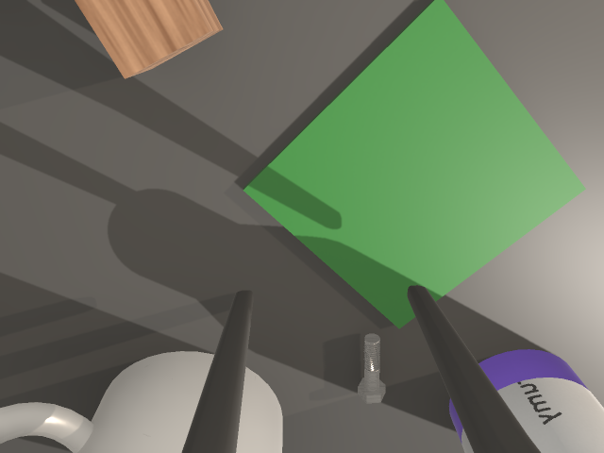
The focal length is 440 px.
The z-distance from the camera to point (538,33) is 12.4 cm.
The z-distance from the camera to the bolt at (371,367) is 16.5 cm.
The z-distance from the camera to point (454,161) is 13.6 cm.
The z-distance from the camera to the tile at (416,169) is 13.7 cm.
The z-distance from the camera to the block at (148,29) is 10.0 cm.
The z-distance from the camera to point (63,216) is 14.4 cm.
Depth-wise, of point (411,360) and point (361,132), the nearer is point (361,132).
